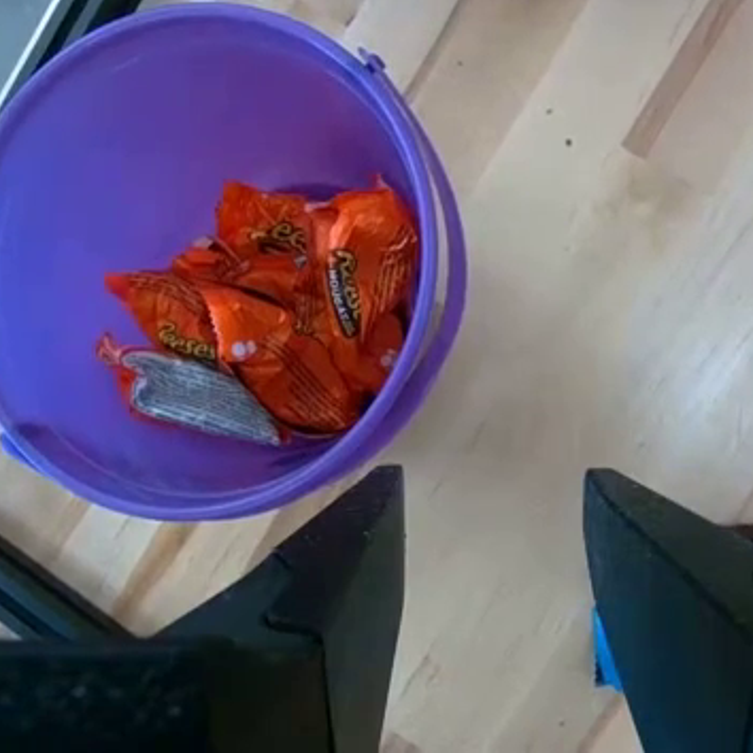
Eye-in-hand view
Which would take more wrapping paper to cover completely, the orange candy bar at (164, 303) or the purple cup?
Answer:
the purple cup
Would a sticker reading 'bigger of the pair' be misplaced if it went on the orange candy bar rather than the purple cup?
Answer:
yes
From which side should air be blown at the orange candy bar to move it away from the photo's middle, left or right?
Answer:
right
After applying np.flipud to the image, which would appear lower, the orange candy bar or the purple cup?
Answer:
the purple cup
